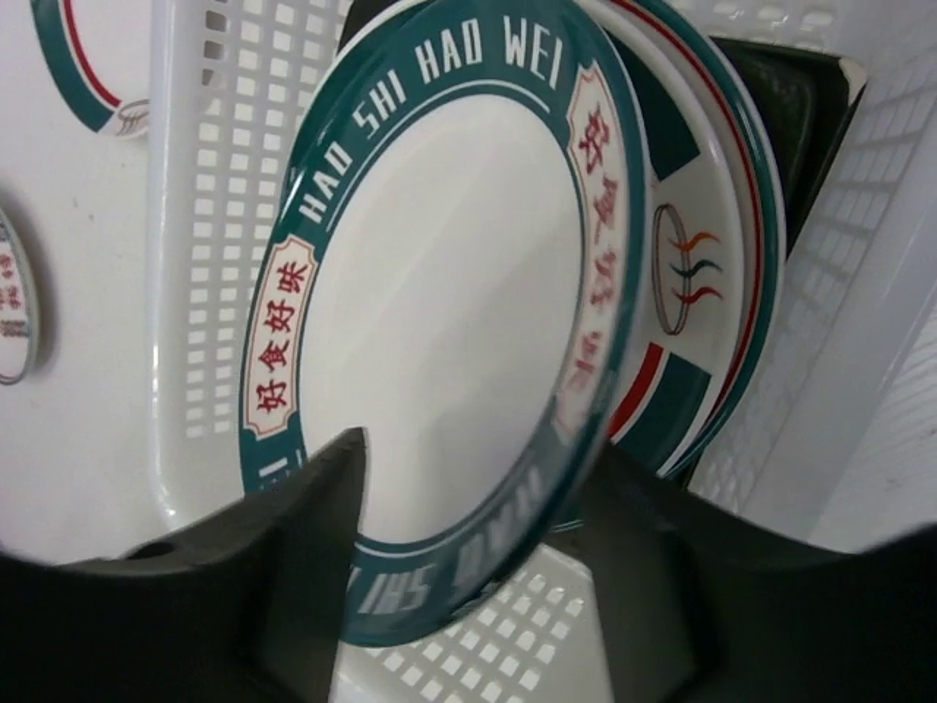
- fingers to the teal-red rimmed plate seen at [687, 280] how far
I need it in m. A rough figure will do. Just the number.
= 0.08
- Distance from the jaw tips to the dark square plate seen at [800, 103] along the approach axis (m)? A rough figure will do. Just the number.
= 0.08
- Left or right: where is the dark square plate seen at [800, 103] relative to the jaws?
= right
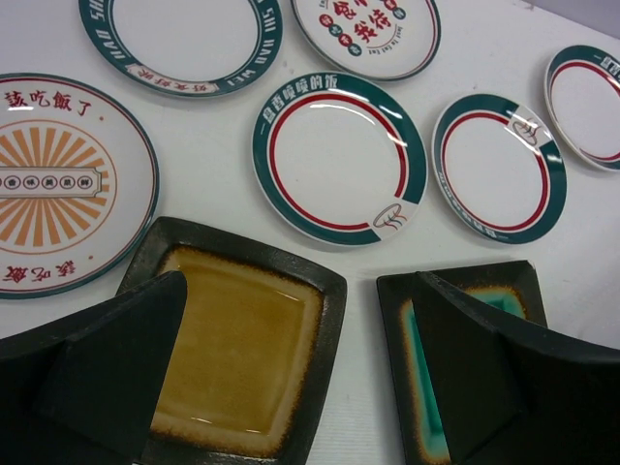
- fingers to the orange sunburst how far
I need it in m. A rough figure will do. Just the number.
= 0.29
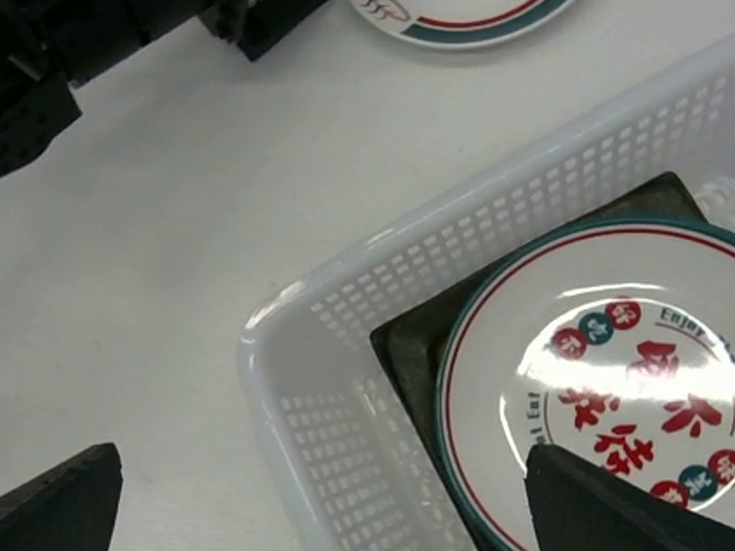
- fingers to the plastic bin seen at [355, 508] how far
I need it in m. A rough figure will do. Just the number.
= 0.24
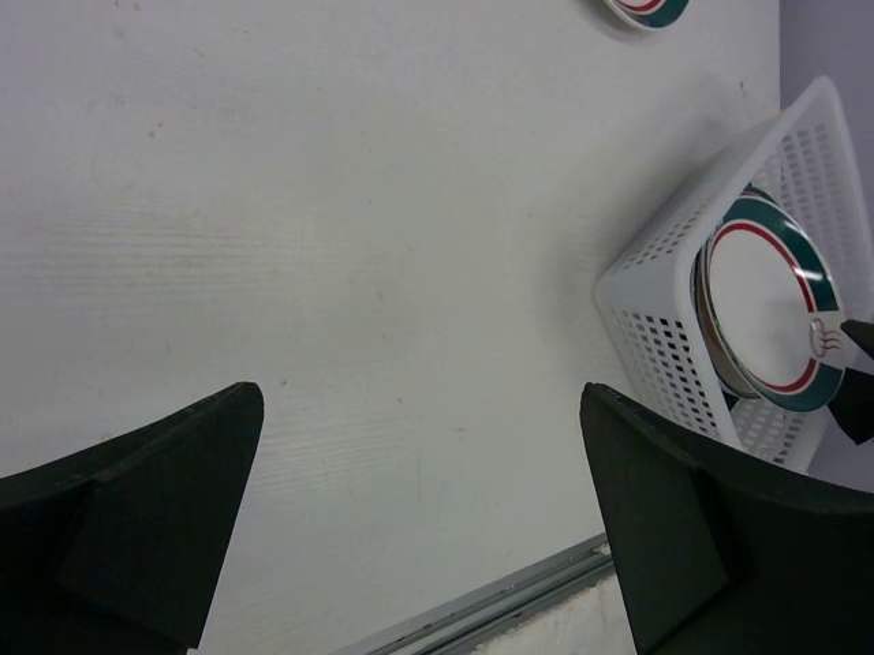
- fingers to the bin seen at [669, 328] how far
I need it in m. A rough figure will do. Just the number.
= 0.27
